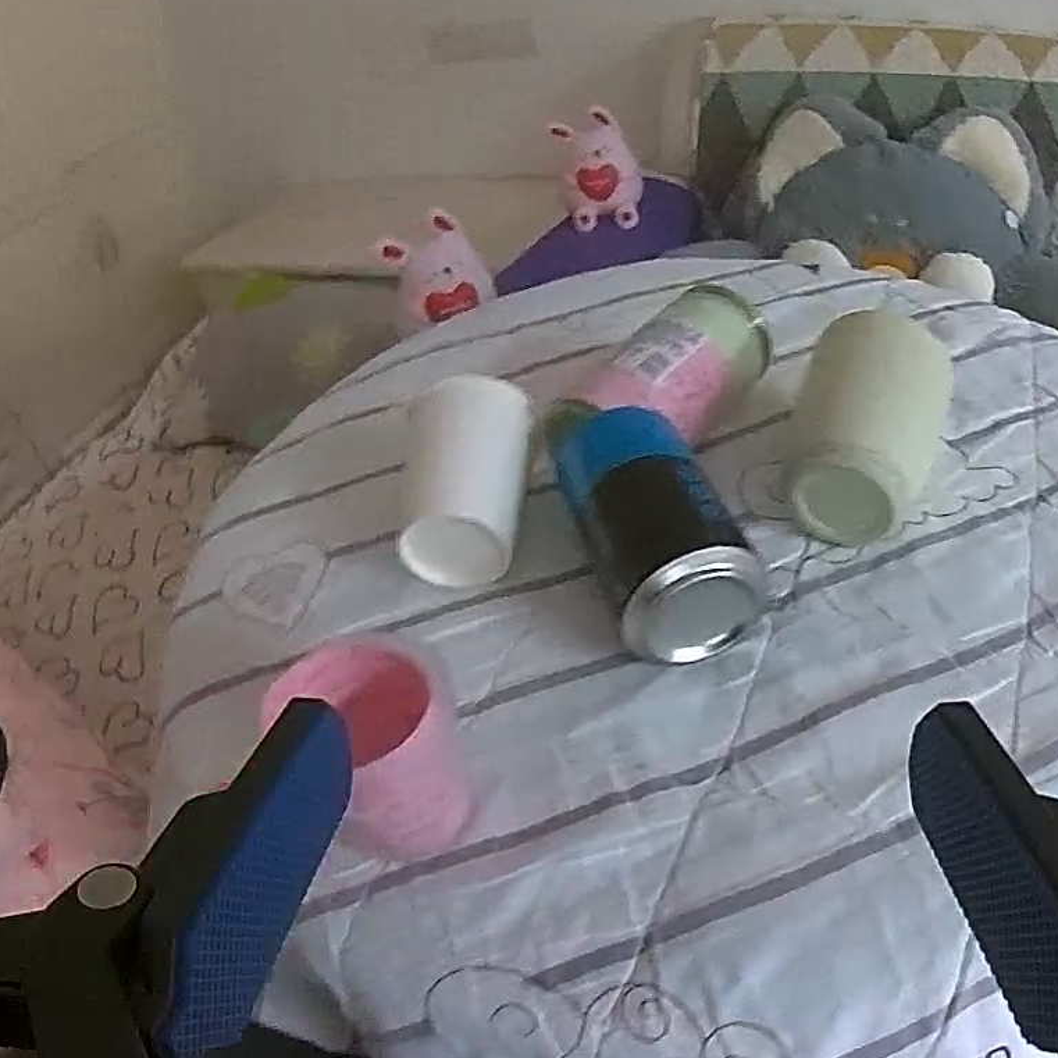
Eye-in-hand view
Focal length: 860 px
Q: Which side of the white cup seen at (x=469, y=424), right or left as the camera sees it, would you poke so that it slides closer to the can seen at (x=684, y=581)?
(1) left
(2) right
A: 1
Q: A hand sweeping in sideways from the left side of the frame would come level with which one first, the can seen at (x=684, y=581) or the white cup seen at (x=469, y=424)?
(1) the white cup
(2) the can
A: 1
